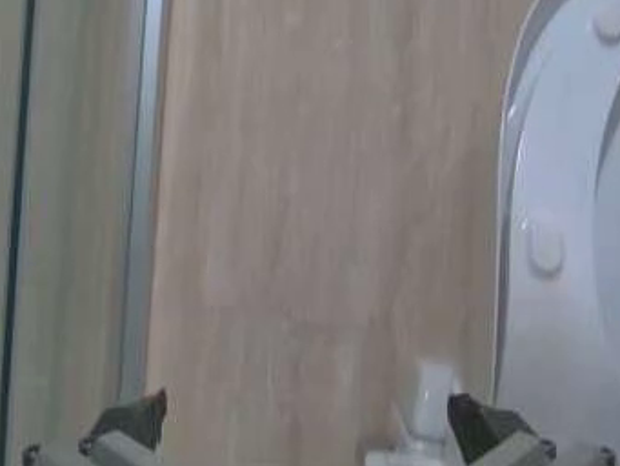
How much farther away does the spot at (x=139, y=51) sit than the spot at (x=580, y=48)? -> approximately 199 millimetres
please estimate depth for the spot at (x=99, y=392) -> approximately 811 millimetres
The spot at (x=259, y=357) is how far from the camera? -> approximately 858 millimetres
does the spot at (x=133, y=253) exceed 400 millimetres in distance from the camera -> yes
